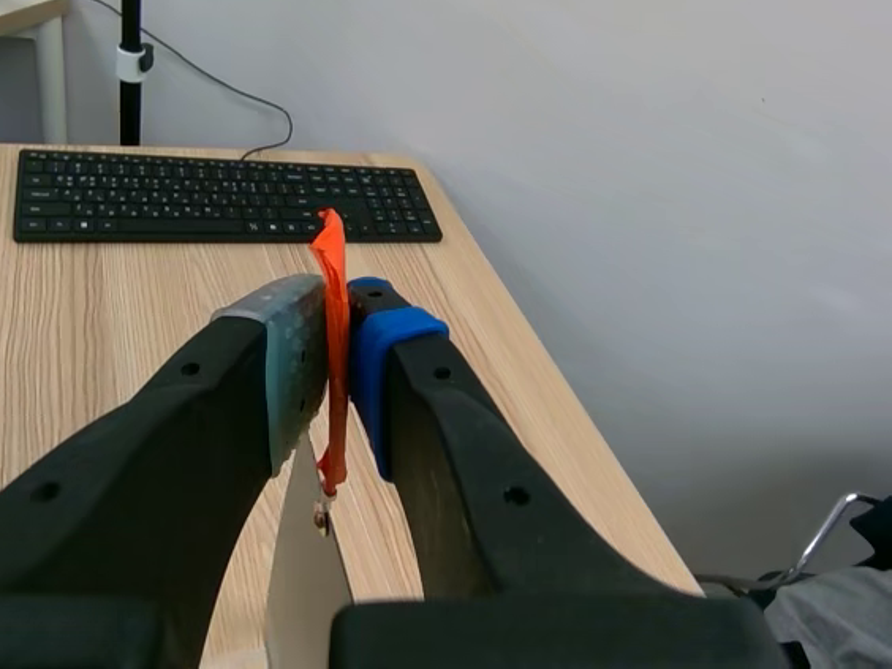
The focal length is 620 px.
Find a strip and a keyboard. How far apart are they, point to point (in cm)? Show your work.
Strip: at (337, 337), depth ≈ 12.0 cm
Keyboard: at (220, 195), depth ≈ 60.9 cm
Difference across the image ≈ 18.9 cm
Depth difference = 60.9 − 12.0 = 48.9 cm
Total distance = √(difference across the image² + depth difference²) = √(18.9² + 48.9²) = 52.4 cm
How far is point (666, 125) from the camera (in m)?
0.664
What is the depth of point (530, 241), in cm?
80.0
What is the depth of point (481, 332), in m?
0.605
